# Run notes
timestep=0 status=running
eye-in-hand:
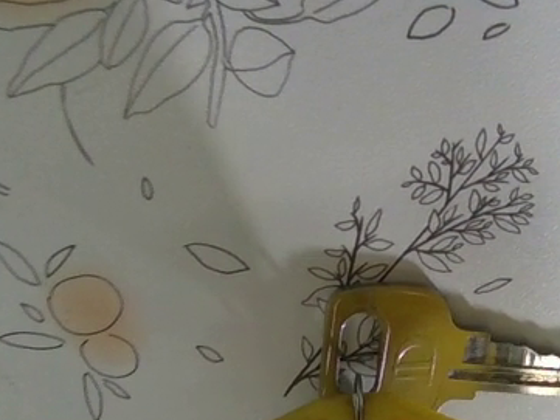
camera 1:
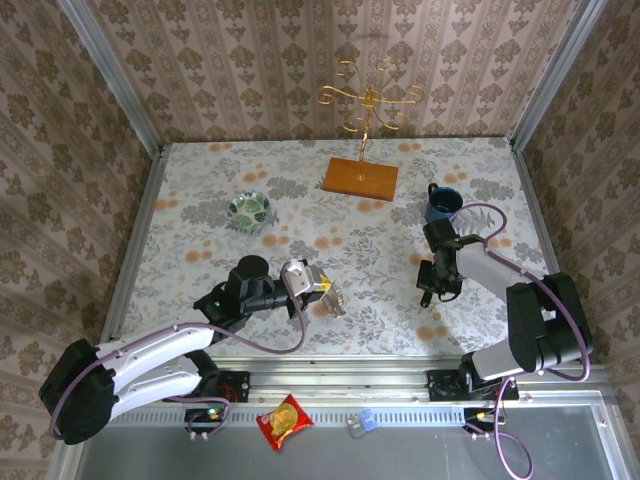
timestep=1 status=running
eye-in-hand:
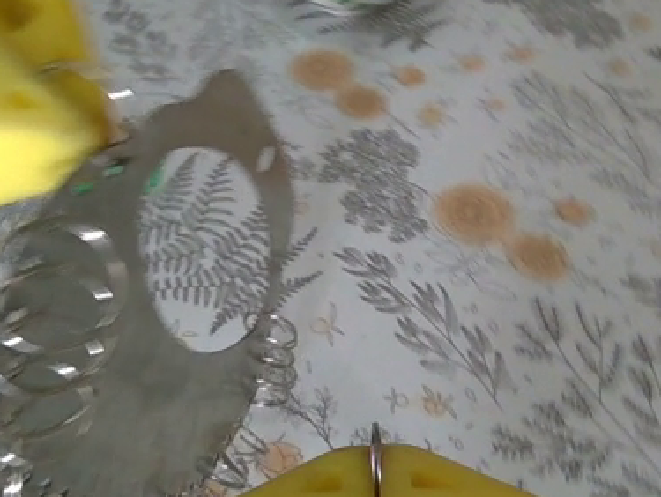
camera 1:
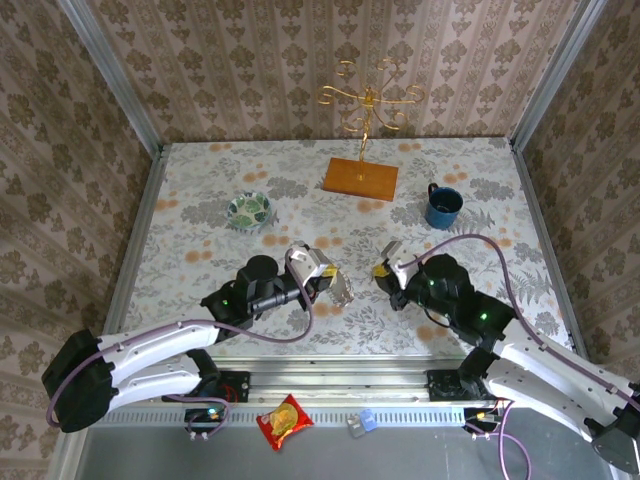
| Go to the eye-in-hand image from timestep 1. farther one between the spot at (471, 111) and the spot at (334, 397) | spot at (471, 111) |
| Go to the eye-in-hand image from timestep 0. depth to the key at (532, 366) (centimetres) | 9 |
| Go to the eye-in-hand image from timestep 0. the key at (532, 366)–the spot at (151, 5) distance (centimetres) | 8 |
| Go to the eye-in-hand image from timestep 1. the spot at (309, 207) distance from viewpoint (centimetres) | 37 |
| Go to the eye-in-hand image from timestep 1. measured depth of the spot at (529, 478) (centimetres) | 28 |
